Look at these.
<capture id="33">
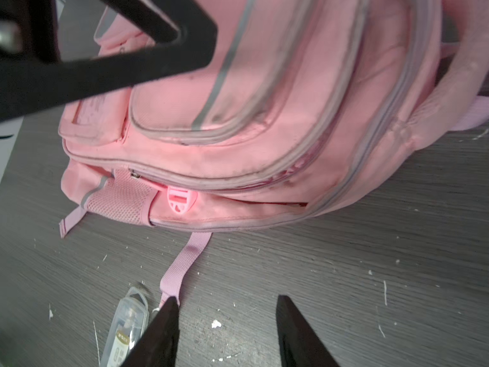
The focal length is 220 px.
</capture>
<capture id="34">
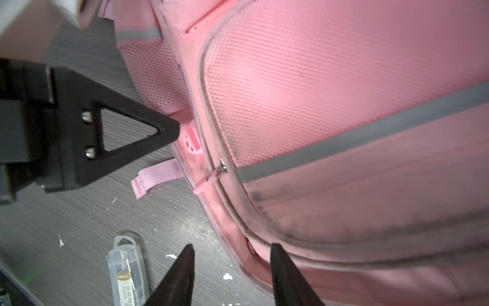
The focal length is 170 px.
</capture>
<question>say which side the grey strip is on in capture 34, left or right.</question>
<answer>right</answer>
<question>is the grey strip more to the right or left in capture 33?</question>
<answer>left</answer>
